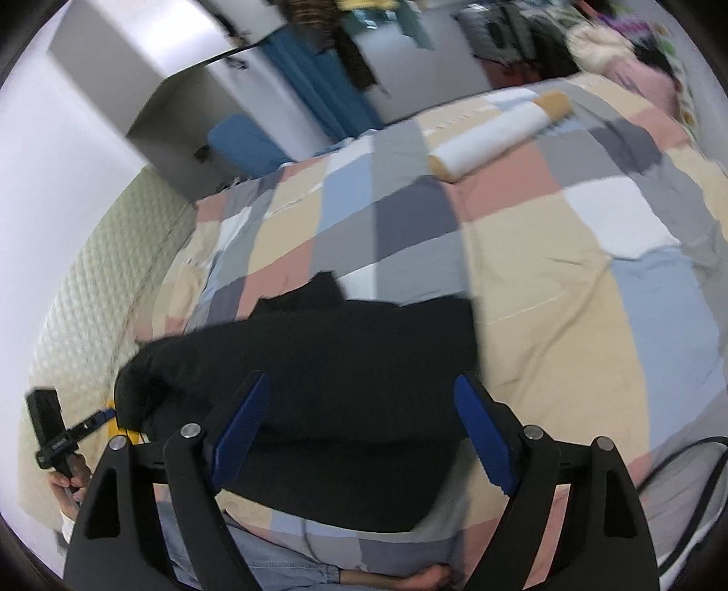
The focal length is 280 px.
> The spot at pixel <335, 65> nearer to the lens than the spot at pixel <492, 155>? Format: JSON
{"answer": false}
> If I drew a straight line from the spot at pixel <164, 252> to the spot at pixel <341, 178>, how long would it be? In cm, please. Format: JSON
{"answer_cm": 94}
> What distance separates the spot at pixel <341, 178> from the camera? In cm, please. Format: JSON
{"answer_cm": 72}
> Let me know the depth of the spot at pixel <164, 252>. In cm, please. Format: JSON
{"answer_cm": 106}
